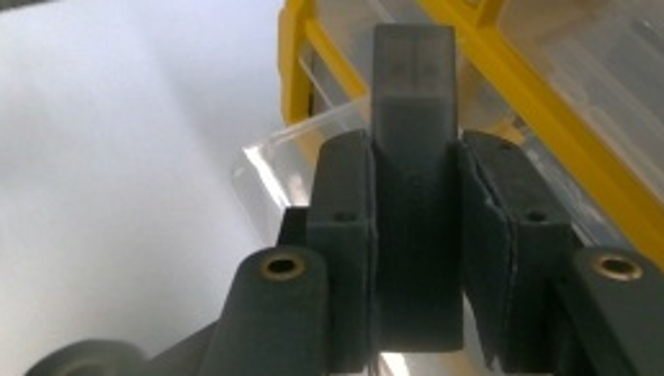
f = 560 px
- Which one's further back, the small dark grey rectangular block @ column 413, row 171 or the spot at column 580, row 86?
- the spot at column 580, row 86
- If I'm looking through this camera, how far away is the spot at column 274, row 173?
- 18.3 centimeters
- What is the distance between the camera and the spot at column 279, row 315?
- 6.4 centimeters
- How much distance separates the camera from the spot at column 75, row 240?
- 37.5 centimeters
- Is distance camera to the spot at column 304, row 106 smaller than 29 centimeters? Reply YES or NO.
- NO
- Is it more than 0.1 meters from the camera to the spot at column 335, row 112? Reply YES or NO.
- YES
